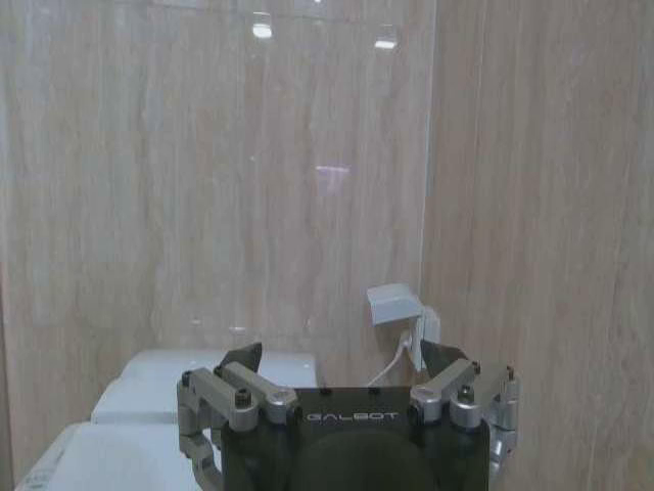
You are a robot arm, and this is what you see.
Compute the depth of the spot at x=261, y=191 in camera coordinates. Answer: Somewhere near 838 millimetres.
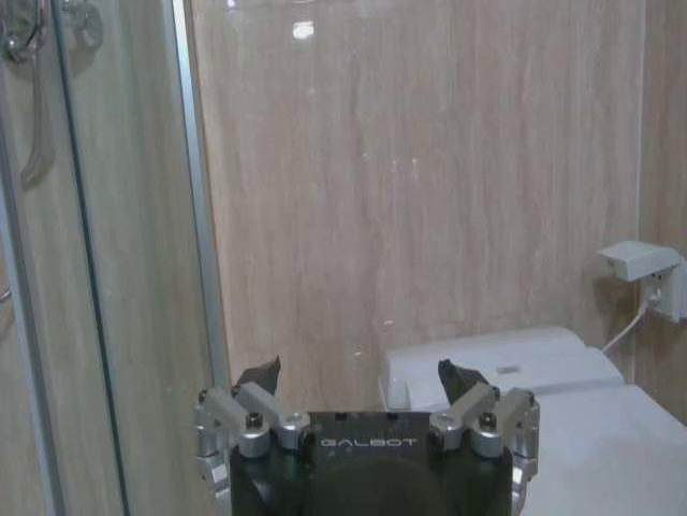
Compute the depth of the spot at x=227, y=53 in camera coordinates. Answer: Somewhere near 824 millimetres.
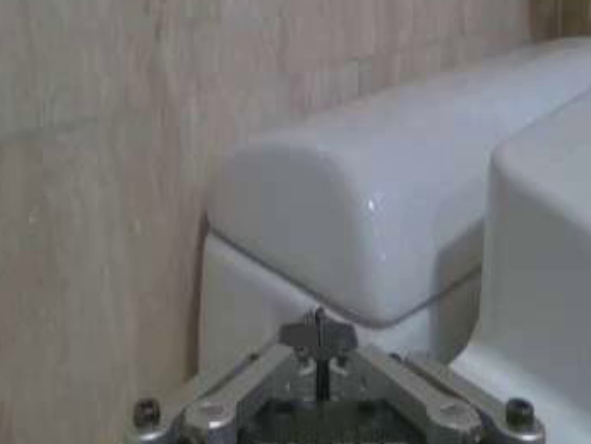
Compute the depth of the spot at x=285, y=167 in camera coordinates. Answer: Somewhere near 325 millimetres.
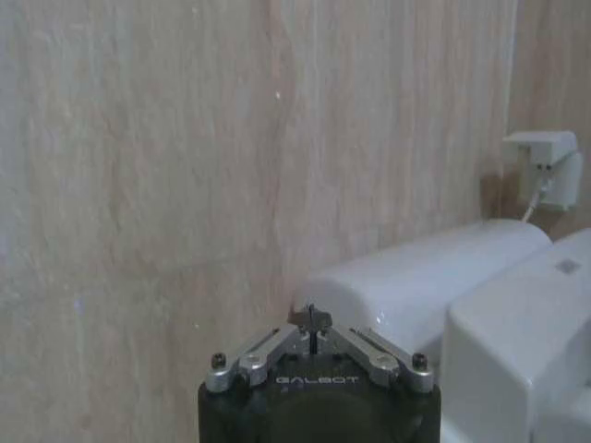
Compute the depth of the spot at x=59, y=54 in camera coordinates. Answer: Somewhere near 261 millimetres.
